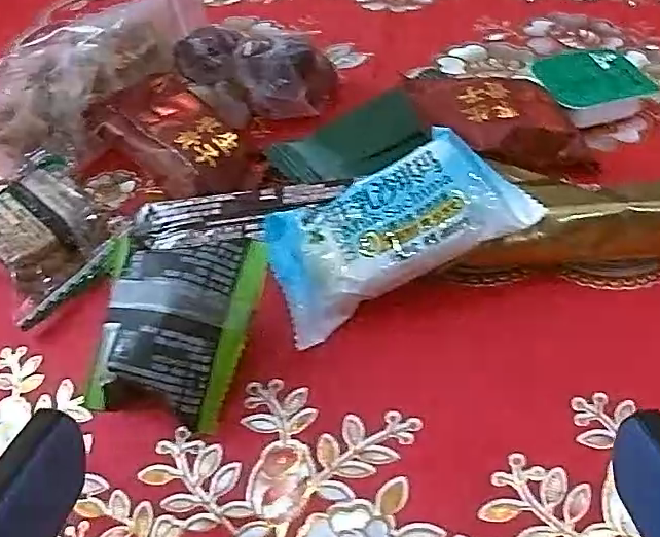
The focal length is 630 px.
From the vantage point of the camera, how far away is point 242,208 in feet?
0.77

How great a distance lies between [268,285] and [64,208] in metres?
0.09

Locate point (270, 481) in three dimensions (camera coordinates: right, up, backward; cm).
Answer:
(-1.7, -6.3, -17.8)

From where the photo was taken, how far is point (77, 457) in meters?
0.11

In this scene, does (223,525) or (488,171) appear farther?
(488,171)

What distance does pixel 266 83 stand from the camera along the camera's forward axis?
0.885 ft

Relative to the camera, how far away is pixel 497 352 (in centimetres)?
19.7

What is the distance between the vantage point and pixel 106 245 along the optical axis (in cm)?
24.0

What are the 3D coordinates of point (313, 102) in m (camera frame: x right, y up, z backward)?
(-0.008, 0.074, -0.276)

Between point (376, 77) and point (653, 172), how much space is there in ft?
0.47

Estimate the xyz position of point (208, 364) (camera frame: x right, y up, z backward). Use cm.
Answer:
(-3.7, -2.9, -18.8)

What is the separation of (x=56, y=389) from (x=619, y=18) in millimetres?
350

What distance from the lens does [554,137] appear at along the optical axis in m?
0.23

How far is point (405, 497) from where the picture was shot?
0.17 m

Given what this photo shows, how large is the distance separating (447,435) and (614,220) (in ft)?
0.29

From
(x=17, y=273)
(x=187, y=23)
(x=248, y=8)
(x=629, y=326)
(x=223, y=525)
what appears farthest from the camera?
(x=248, y=8)

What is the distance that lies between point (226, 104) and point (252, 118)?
1.8cm

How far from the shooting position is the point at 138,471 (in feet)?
0.61

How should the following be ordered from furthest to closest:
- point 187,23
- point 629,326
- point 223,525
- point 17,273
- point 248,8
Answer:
point 248,8, point 187,23, point 17,273, point 629,326, point 223,525

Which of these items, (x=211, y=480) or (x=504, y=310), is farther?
(x=504, y=310)

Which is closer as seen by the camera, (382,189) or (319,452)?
(319,452)

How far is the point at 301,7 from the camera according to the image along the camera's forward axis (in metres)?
0.37

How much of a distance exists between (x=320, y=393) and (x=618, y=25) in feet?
0.91
